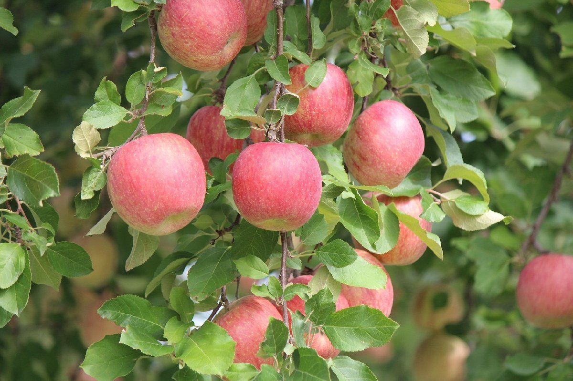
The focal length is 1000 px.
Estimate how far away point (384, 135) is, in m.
0.97
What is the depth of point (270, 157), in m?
0.84
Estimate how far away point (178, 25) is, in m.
0.89
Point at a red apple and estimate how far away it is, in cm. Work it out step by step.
Location: (157, 183)
Edges: (154, 234), (160, 134)
Apparent size = √((160 - 154)² + (234 - 134)²) = 100 px
Physical size ≈ 8.4 cm
Distance = focal length · physical size / apparent size = 1000 · 8.4 / 100 = 84.0 cm
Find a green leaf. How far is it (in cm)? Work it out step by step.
Location: (358, 328)
Edges: (324, 329), (397, 326)
Apparent size = √((397 - 324)² + (329 - 326)²) = 73 px
Physical size ≈ 6.2 cm
Distance = focal length · physical size / apparent size = 1000 · 6.2 / 73 = 84.9 cm
